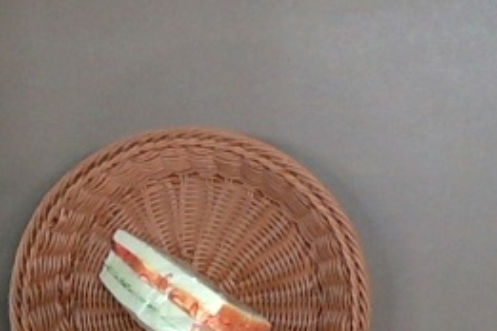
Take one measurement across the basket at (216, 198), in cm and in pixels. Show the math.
Physical span ~ 29.1 cm
Opposite edges: (10, 304), (368, 304)
Span in pixels = 368 - 10 = 358 px
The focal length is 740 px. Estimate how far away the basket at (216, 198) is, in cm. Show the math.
Depth = focal length * physical span / span in pixels = 740 * 29.1 / 358 = 60.2 cm
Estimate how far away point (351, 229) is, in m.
0.596
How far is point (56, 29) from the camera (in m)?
0.623
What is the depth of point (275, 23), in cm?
62.4
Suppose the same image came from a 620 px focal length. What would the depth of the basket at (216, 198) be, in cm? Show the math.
Depth = focal length * physical span / span in pixels = 620 * 29.1 / 358 = 50.4 cm
